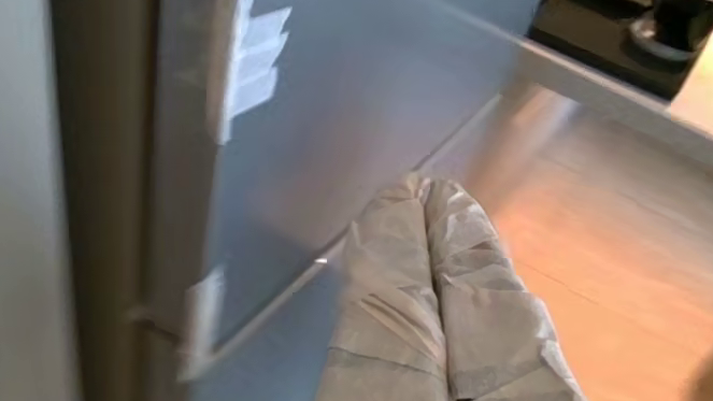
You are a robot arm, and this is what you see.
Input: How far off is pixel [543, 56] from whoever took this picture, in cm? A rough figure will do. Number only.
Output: 95
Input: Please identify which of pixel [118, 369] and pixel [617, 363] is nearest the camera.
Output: pixel [118, 369]
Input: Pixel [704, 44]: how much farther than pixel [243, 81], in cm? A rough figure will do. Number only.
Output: 70
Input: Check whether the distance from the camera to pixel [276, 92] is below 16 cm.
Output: no
